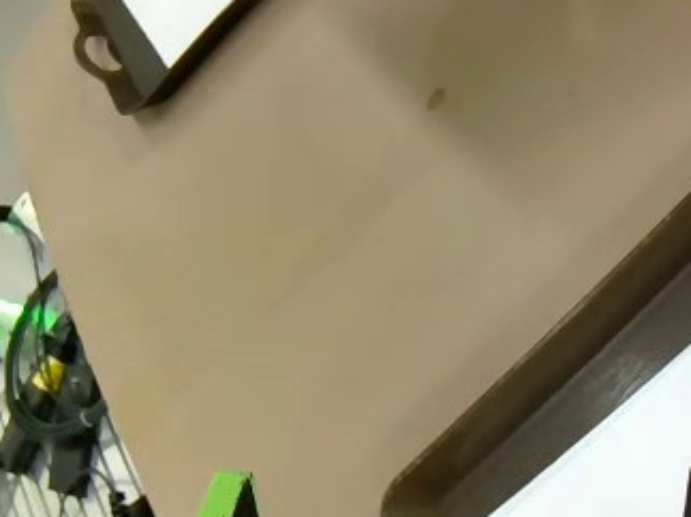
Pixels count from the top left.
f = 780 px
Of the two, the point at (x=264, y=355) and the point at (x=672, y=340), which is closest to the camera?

the point at (x=672, y=340)

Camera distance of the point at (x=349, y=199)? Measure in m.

around 0.536 metres

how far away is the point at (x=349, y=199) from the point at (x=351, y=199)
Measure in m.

around 0.002 metres

